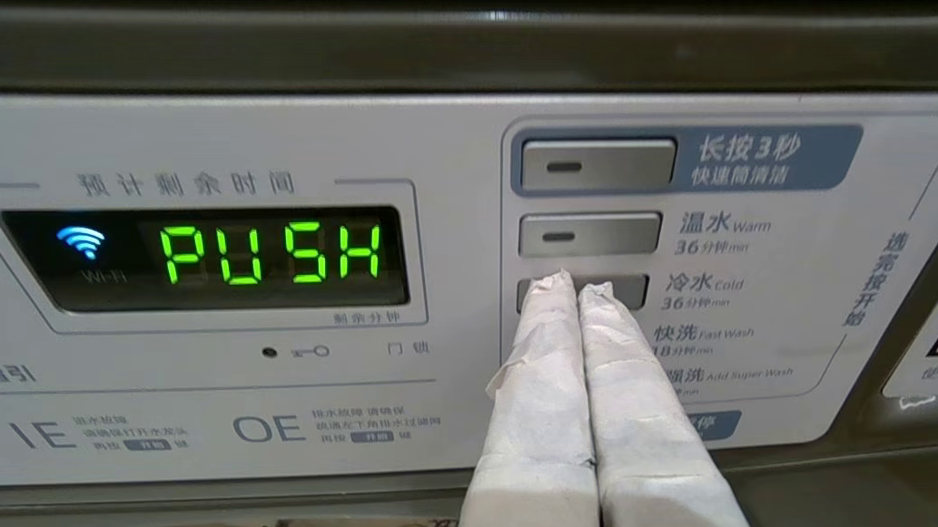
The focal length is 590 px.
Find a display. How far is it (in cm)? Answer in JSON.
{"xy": [152, 259], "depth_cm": 11.1}
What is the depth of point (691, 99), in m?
0.097
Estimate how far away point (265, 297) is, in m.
0.119
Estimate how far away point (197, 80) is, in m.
0.089
